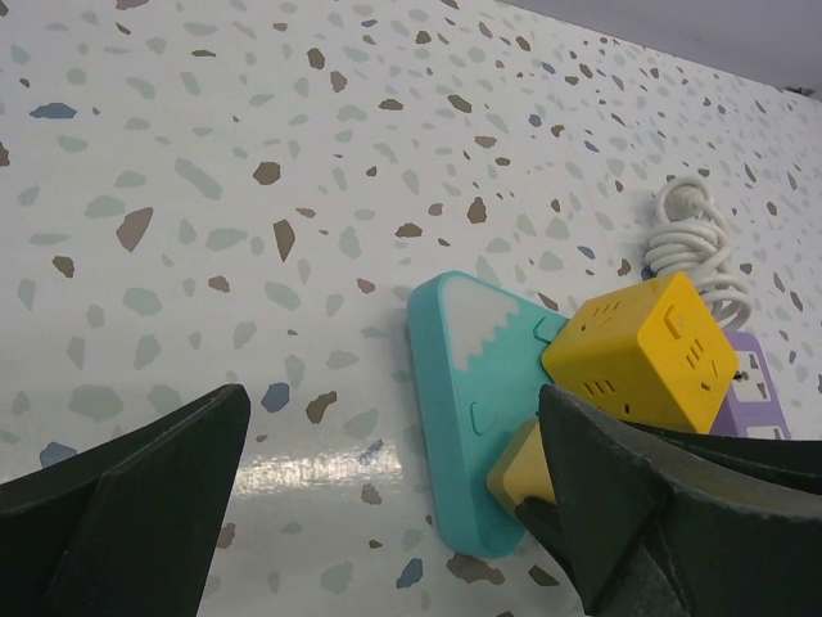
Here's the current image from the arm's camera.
Q1. If the purple power strip and the yellow cube socket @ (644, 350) were lined up directly in front of the lens without changing how far each is from it, which would stay fully visible, the yellow cube socket or the purple power strip?
A1. the yellow cube socket

Q2. Would telling the robot to swing its gripper leftward in the camera frame send it away from it or toward it, with respect to the yellow cube socket?
A2. away from it

Q3. Which edge of the purple power strip, right or left as the camera sees it, should a person grab to hold it at the end nearest the gripper?
A3. left

Q4. In a depth image where larger numbers mean farther from the camera, which would have the larger value, the purple power strip or the yellow cube socket?
A4. the purple power strip

Q5. Once the photo is flipped top to bottom, which side of the frame holds the yellow cube socket, left or right?
A5. right

